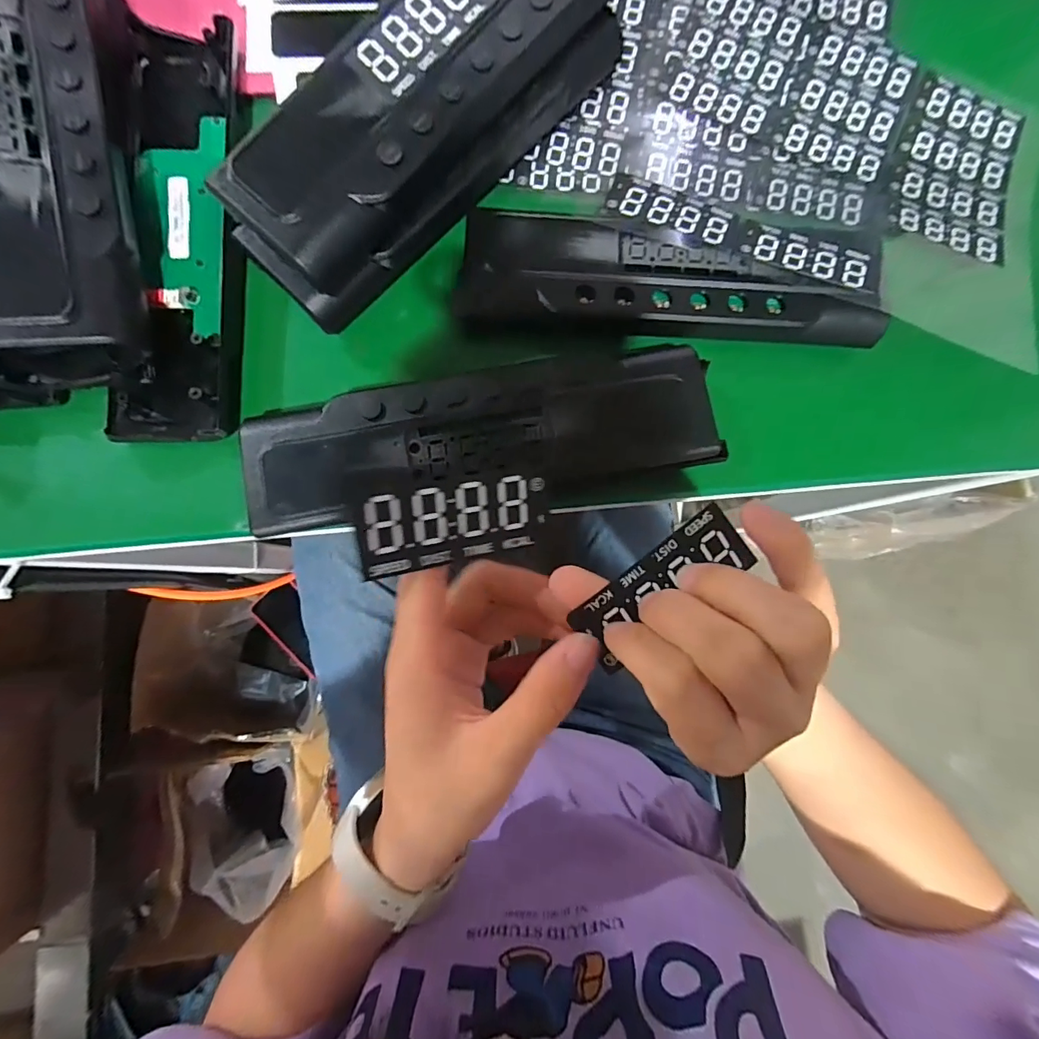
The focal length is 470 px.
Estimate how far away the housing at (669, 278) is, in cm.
27.1
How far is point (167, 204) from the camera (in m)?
0.257
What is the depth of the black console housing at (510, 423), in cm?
25.6
